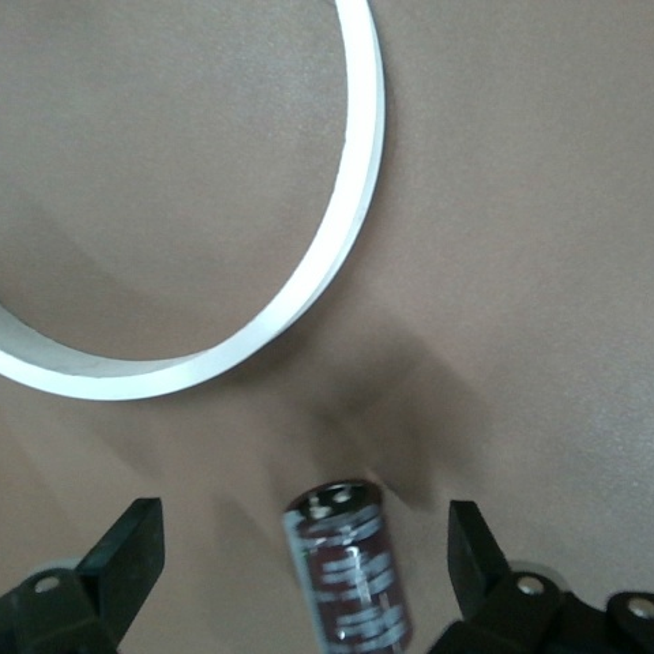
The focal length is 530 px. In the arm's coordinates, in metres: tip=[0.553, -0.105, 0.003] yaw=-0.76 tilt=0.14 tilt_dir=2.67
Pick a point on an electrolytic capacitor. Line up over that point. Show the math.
Electrolytic capacitor: pixel (352, 571)
Spot straight below the gripper: (305, 532)
Error right in the picture: about 0.017 m
Error up in the picture: about -0.002 m
Picture right, in the arm's axes = (cos(yaw), sin(yaw)) = (cos(-0.76), sin(-0.76)) = (0.725, -0.689)
Picture up, in the arm's axes = (-sin(yaw), cos(yaw)) = (0.689, 0.725)
Move = error right * picture right + error up * picture up = 0.017 * (0.725, -0.689) + (-0.002) * (0.689, 0.725) = (0.011, -0.013) m
Goal = tip + move = (0.553, -0.105) + (0.011, -0.013) = (0.564, -0.118) m
Length of the move = sqrt(0.011^2 + (-0.013)^2) = 0.017 m
Lined up already (within 0.02 m)? 0.017 < 0.02, so yes
